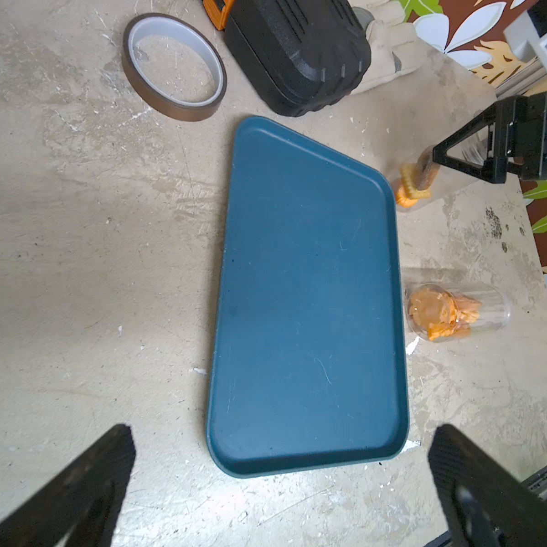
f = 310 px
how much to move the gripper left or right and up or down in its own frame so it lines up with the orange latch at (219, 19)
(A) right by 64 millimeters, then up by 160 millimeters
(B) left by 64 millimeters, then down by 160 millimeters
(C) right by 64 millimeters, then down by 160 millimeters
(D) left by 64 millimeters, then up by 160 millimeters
(D) left by 64 millimeters, then up by 160 millimeters
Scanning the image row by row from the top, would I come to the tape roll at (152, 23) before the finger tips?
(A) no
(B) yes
(B) yes
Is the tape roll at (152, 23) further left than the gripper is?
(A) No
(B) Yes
(B) Yes
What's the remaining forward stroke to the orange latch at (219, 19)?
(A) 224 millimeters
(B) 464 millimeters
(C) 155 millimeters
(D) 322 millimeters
(D) 322 millimeters
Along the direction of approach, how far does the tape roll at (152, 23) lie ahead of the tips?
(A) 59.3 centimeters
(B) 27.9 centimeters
(B) 27.9 centimeters
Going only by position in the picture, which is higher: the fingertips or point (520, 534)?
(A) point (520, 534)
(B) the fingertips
(B) the fingertips
